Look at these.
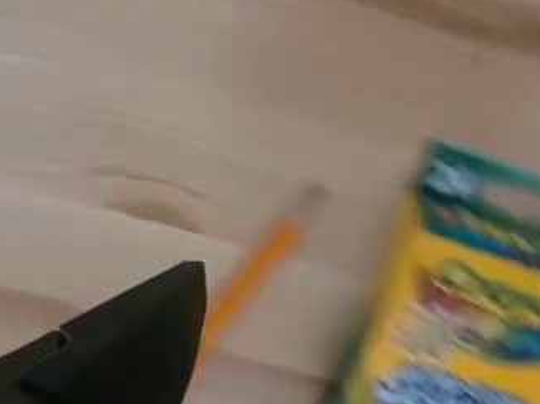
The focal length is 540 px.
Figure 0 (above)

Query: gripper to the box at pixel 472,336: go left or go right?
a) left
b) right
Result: b) right
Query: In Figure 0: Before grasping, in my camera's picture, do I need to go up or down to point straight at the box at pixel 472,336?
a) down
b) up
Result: a) down
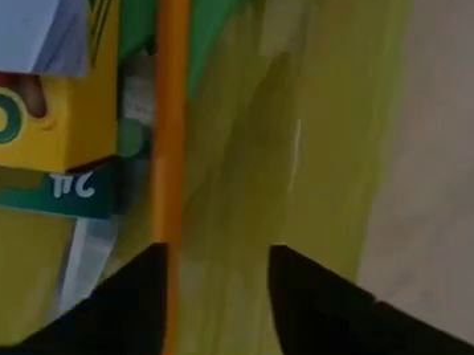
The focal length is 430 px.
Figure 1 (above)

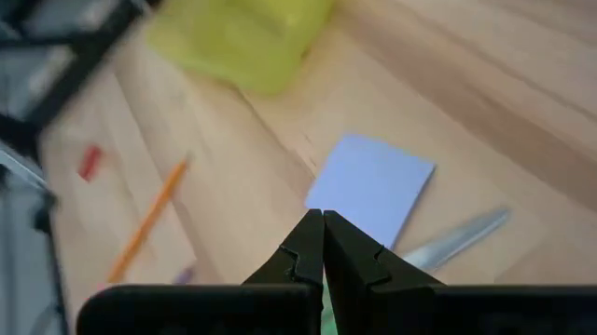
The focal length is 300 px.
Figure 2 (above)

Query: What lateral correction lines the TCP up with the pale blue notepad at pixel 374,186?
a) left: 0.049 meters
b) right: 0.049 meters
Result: b) right: 0.049 meters
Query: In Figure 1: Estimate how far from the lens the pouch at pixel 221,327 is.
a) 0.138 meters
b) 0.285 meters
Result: a) 0.138 meters
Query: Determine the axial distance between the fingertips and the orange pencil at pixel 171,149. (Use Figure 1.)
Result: 0.012 meters
